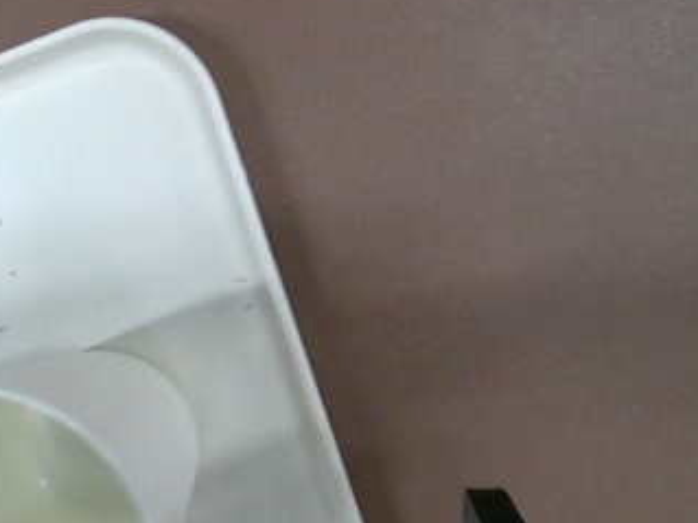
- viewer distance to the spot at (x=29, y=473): 0.245 metres
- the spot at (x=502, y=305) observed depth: 0.248 metres
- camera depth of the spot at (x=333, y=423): 0.255 metres
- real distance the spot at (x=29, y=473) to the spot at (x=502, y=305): 0.146 metres
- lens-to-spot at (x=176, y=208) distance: 0.246 metres
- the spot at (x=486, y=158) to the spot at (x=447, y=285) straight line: 0.038 metres
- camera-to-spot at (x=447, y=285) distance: 0.248 metres
